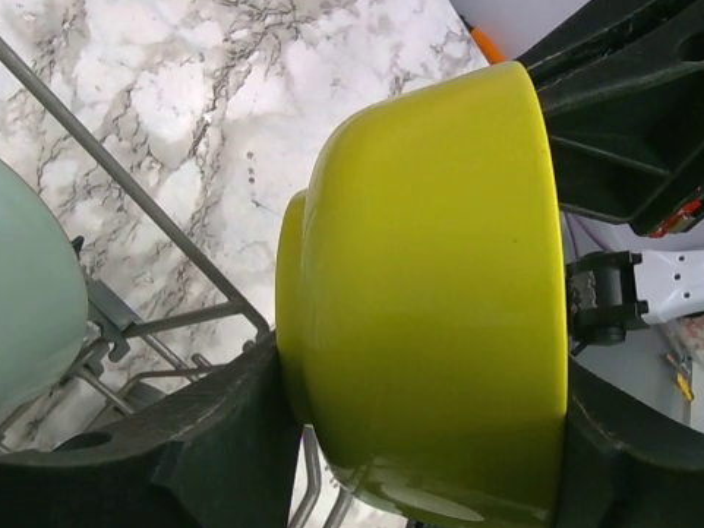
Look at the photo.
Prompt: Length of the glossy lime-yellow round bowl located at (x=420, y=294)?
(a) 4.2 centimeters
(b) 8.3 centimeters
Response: (b) 8.3 centimeters

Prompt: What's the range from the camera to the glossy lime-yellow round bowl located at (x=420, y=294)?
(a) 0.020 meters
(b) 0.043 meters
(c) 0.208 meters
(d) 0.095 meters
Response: (d) 0.095 meters

